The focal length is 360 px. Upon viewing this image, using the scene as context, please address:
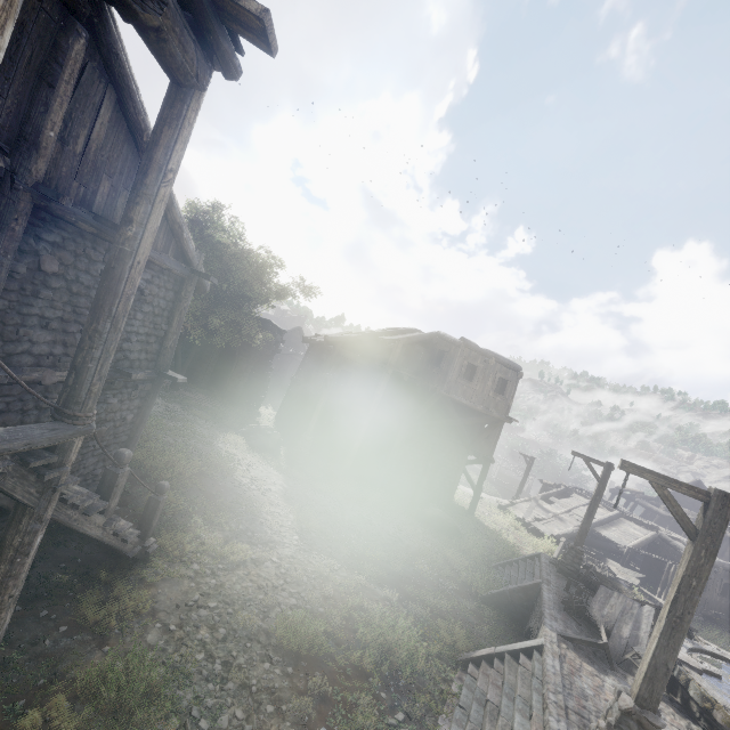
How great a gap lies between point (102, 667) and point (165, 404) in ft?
48.2

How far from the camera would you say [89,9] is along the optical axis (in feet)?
16.9

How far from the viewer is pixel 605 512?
26312mm

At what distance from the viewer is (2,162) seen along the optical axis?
180 inches

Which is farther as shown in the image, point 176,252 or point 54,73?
point 176,252

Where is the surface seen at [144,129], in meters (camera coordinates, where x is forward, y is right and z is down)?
(6.71, -4.06, -4.33)

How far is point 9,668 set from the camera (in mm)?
5254

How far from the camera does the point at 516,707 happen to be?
22.6 feet

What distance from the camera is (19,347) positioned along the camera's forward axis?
608 centimetres

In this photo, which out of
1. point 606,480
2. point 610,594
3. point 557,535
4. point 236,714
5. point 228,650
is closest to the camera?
point 236,714

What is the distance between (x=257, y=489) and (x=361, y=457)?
10.5 m

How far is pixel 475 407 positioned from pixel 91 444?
16.8m

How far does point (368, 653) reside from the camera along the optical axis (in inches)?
312

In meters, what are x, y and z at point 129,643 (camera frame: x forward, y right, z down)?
(6.35, -4.10, 4.85)

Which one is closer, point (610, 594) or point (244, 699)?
point (244, 699)

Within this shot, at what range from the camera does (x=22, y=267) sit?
18.5 feet

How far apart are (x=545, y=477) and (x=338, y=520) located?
6681 cm

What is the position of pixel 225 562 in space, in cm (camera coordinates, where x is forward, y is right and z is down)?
(945, -362, 512)

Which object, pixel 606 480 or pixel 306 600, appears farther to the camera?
pixel 606 480

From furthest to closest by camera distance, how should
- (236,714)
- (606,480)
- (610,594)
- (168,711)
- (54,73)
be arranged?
(606,480), (610,594), (236,714), (168,711), (54,73)

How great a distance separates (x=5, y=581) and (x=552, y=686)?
30.7ft

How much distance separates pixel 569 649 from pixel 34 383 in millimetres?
13081

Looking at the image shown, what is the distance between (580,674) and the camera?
26.7 feet
